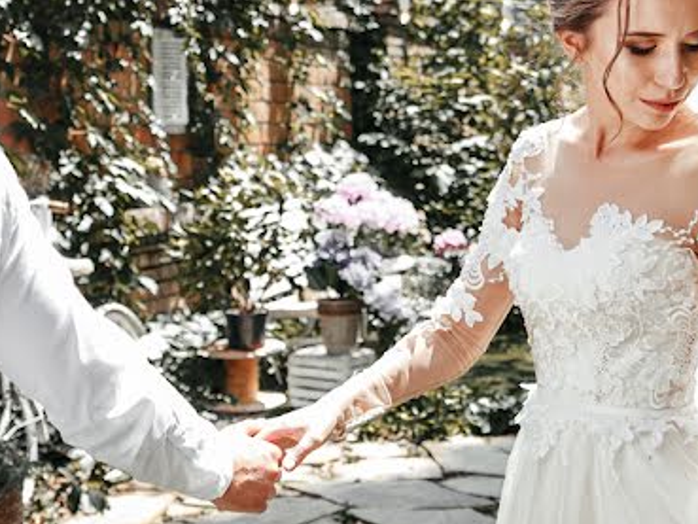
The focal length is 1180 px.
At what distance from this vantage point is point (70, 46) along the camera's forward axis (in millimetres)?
6201

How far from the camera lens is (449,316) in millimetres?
2476

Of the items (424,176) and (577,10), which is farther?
(424,176)

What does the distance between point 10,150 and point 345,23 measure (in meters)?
4.47

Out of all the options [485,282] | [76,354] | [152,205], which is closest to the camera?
[76,354]

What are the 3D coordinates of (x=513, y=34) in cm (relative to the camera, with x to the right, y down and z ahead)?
(149, -207, 1084)

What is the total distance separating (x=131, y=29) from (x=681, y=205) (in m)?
5.36

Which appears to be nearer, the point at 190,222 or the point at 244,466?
the point at 244,466

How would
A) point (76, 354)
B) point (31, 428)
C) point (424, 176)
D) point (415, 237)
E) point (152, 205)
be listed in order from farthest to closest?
point (424, 176) → point (415, 237) → point (152, 205) → point (31, 428) → point (76, 354)

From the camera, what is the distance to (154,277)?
7.54 metres

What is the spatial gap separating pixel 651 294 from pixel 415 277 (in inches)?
238

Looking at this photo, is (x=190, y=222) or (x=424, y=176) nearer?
(x=190, y=222)

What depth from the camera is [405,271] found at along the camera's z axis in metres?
7.66

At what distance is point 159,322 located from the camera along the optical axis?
23.8ft

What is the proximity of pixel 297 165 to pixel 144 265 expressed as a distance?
2.08 meters

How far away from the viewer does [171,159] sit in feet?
24.2

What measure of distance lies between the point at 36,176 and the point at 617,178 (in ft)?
14.3

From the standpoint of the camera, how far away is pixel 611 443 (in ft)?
6.73

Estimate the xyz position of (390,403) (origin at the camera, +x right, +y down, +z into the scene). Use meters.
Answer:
(0.09, 0.30, 2.52)

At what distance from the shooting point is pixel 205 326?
7.43m

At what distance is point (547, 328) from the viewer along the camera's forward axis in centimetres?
219

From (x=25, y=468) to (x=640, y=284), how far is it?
2.92 m

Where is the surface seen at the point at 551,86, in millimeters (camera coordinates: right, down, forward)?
(1778, -1558, 10547)
